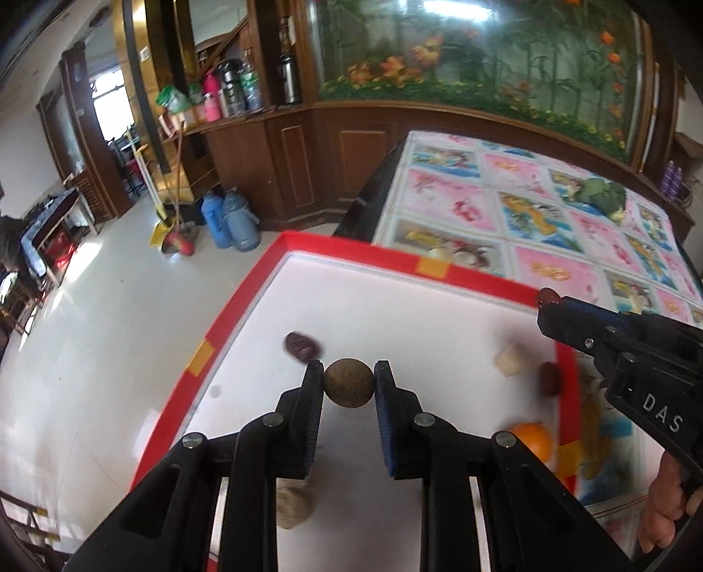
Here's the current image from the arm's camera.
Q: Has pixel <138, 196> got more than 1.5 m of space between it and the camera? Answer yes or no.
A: Yes.
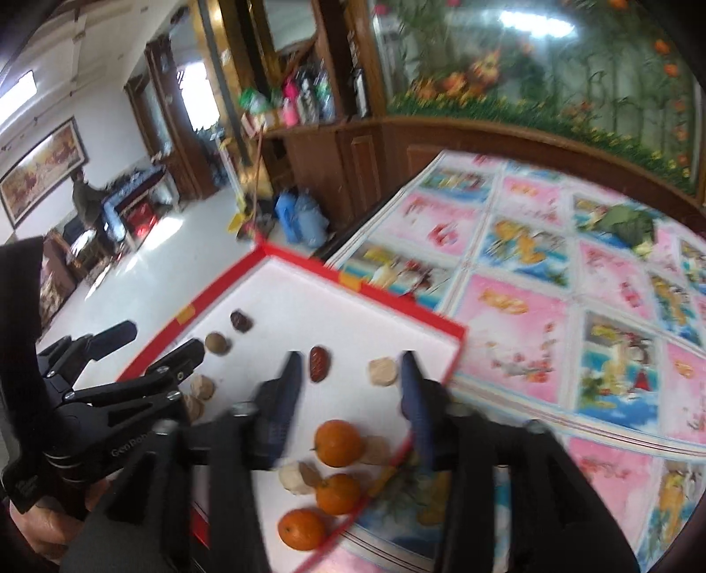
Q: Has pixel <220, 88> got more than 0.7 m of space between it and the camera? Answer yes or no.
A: Yes.
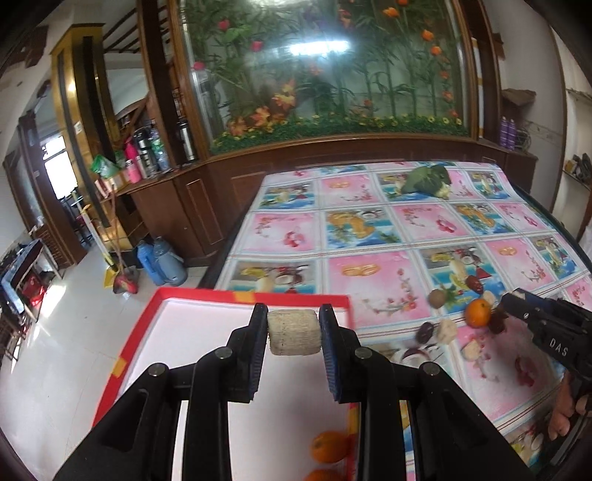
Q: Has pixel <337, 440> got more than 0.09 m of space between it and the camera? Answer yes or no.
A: Yes.
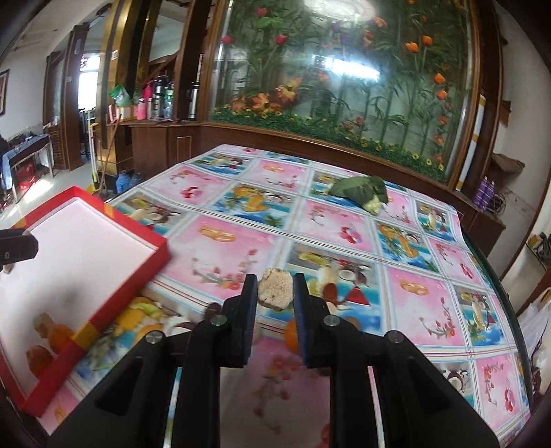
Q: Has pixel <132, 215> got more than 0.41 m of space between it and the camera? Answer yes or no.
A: No.
